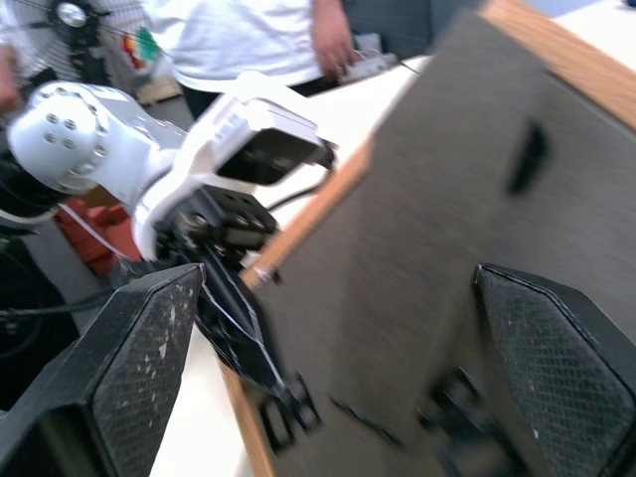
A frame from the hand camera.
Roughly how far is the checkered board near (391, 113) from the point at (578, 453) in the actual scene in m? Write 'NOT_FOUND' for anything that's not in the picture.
NOT_FOUND
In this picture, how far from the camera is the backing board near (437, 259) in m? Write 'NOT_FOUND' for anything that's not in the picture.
0.103m
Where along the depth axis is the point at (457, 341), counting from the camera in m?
0.102m
